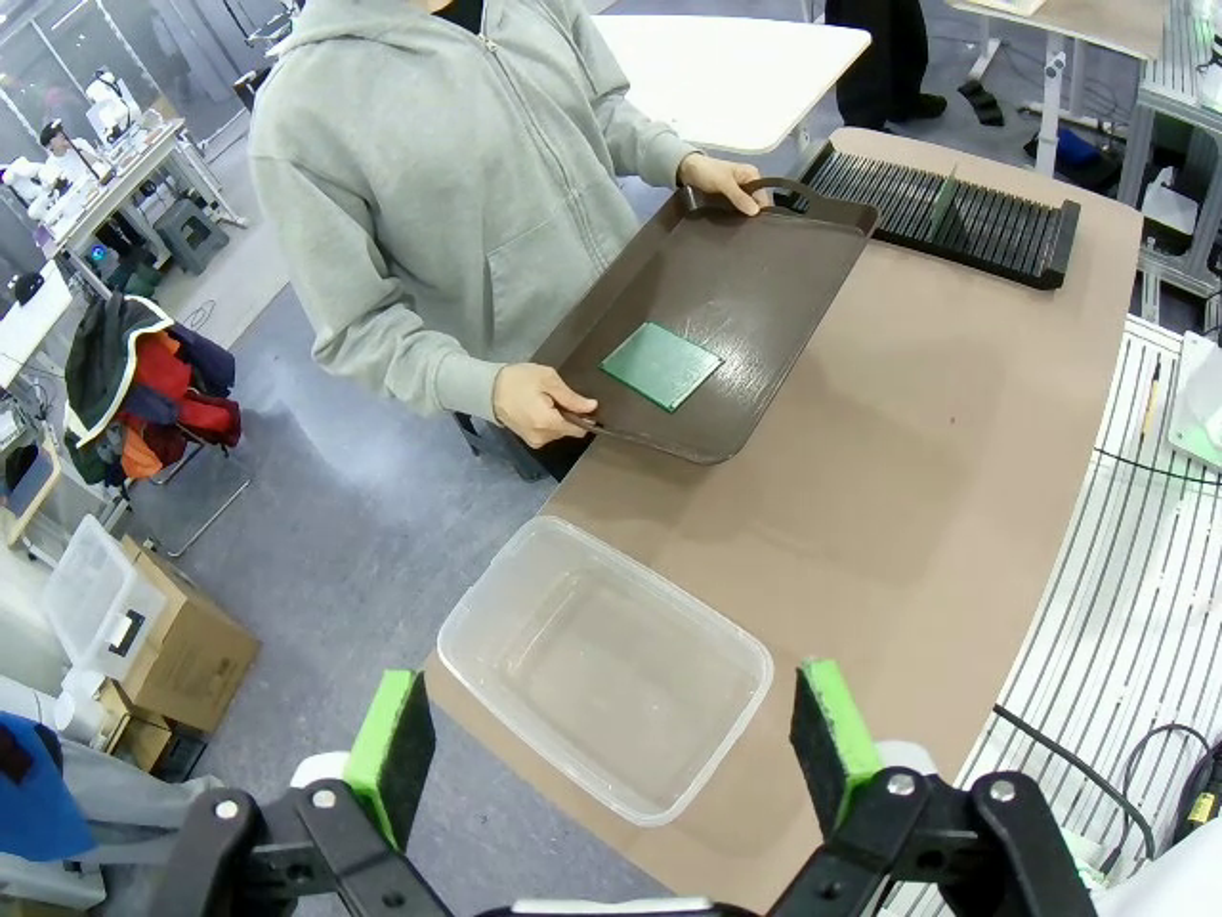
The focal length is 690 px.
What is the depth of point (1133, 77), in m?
2.308
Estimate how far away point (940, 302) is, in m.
0.882
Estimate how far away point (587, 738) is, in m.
0.723
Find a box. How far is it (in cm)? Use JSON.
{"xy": [611, 669], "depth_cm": 75.8}
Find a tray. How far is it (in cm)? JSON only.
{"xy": [764, 266], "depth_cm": 75.3}
